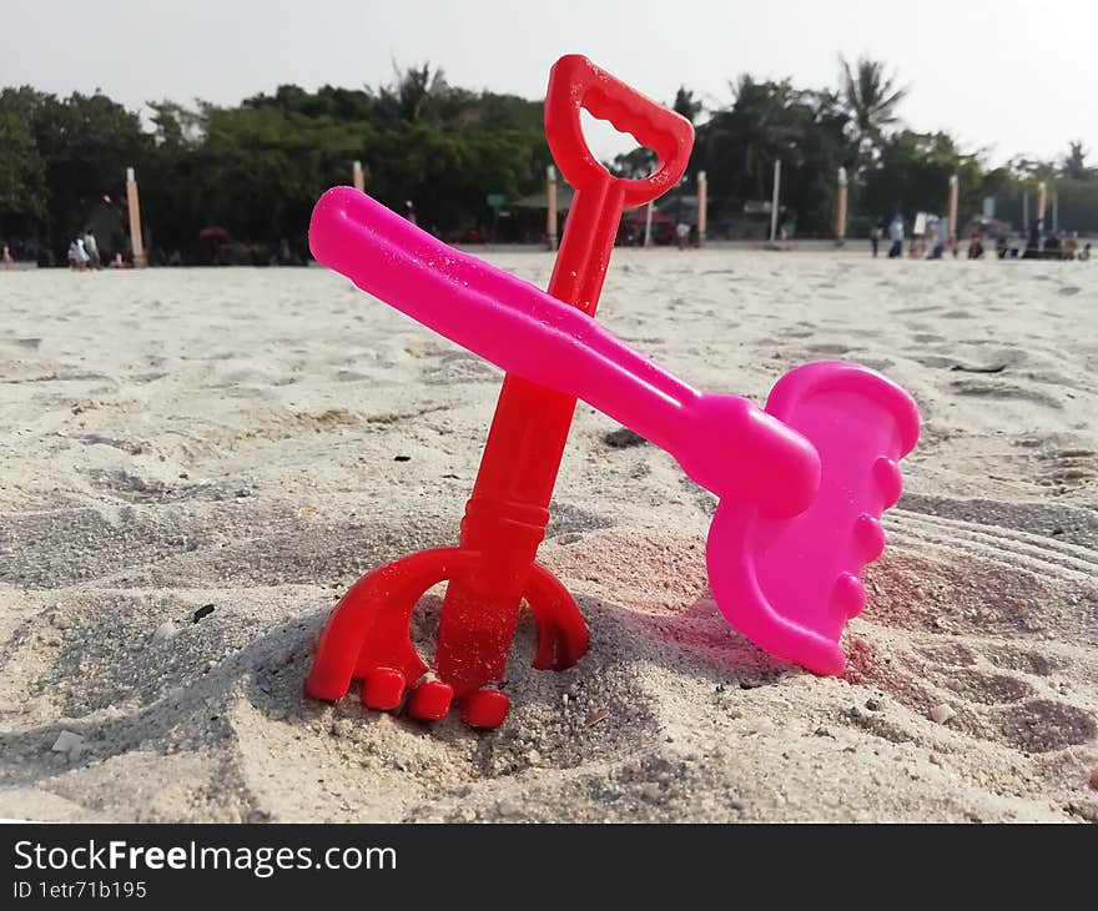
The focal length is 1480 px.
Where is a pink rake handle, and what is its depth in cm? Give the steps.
Location: (564, 352)
Edges: (313, 214), (815, 494)
Apparent size = sqrt((815 - 313)**2 + (494 - 214)**2) = 575 px
True size ~ 17.2 cm
Depth = focal length * true size / apparent size = 1480 * 17.2 / 575 = 44.3 cm
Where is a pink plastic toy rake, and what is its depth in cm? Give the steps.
Location: (719, 442)
Edges: (320, 202), (879, 552)
Apparent size = sqrt((879 - 320)**2 + (552 - 202)**2) = 660 px
True size ~ 20.9 cm
Depth = focal length * true size / apparent size = 1480 * 20.9 / 660 = 46.9 cm
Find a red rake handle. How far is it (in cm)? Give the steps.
Location: (623, 116)
Edges: (549, 85), (681, 176)
Apparent size = sqrt((681 - 549)**2 + (176 - 85)**2) = 160 px
True size ~ 5.3 cm
Depth = focal length * true size / apparent size = 1480 * 5.3 / 160 = 49.0 cm
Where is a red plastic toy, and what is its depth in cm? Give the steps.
Location: (505, 464)
Edges: (416, 714), (635, 95)
Apparent size = sqrt((635 - 416)**2 + (714 - 95)**2) = 657 px
True size ~ 20.9 cm
Depth = focal length * true size / apparent size = 1480 * 20.9 / 657 = 47.1 cm
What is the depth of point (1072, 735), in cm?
46.7
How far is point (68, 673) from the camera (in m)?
0.508
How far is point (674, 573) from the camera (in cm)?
58.3
